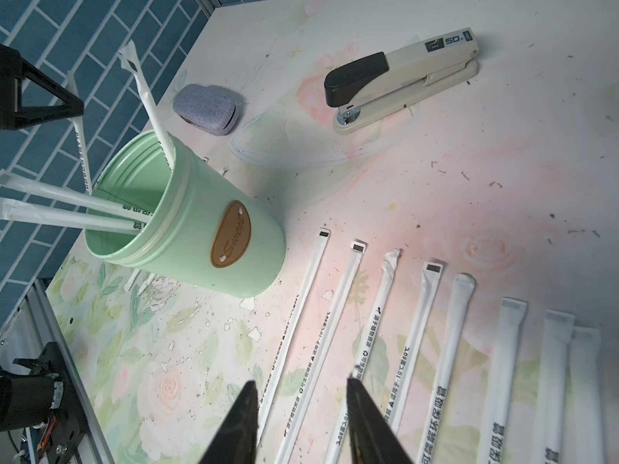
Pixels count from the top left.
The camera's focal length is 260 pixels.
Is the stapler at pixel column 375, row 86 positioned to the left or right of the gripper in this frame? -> right
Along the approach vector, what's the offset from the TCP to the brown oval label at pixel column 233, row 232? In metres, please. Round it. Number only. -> 0.15
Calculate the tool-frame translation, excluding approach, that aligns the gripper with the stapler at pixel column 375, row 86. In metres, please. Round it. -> right 0.08, then up 0.10
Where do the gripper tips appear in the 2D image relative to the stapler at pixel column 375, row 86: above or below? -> below
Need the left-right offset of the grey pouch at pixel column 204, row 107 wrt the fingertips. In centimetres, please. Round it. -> left 15
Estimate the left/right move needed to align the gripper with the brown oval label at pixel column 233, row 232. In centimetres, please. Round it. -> left 6
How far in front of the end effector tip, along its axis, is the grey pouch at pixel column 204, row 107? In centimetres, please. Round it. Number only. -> 41
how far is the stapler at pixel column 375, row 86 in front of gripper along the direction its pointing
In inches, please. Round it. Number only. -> 10
